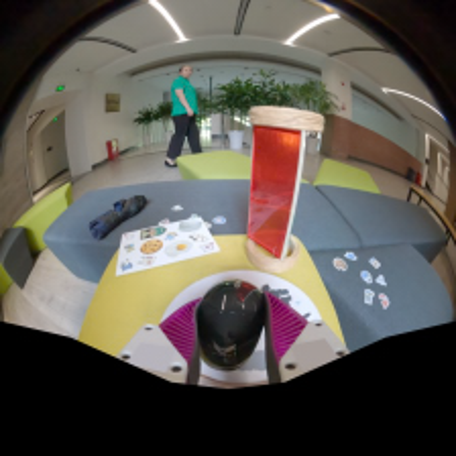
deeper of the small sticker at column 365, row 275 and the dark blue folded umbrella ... the dark blue folded umbrella
